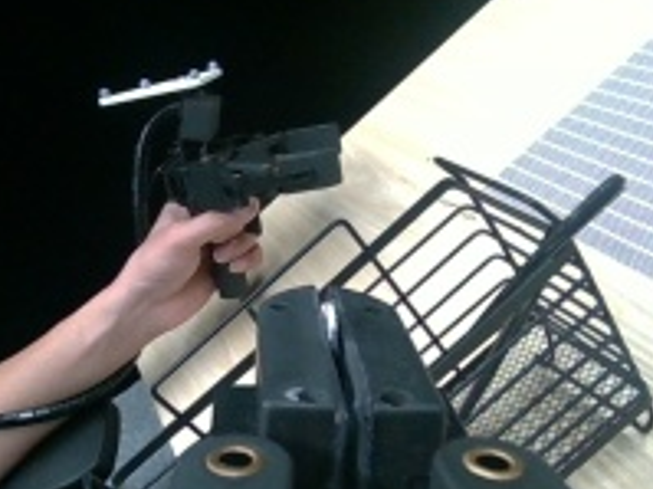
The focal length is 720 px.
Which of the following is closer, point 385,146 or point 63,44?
point 385,146

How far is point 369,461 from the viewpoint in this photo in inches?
3.01

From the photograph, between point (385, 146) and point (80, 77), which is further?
point (80, 77)

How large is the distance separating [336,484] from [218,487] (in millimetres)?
19

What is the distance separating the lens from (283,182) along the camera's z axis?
1.511ft

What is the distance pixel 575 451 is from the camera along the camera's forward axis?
310mm

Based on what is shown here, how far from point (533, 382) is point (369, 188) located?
0.245 meters

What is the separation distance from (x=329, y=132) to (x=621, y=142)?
0.198m

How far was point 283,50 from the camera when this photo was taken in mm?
1243

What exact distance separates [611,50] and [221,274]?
0.317 metres

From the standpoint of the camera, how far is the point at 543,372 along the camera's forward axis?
37.8cm

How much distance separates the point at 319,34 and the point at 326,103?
0.123m

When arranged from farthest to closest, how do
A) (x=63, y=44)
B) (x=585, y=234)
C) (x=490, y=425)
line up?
(x=63, y=44) > (x=585, y=234) > (x=490, y=425)

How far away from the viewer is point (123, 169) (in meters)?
1.207

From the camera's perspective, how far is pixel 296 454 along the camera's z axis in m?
0.078

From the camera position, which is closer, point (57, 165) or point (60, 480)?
point (60, 480)

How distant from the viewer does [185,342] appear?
22.63 inches

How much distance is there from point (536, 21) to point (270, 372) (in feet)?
1.921

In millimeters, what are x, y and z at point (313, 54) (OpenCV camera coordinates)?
(-27, -329, 1267)

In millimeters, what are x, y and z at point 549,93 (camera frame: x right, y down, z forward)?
(157, -107, 536)

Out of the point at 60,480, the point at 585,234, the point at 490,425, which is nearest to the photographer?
the point at 490,425

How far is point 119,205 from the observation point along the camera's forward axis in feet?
4.048

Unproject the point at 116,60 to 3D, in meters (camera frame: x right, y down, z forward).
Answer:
(-0.337, -0.293, 1.128)
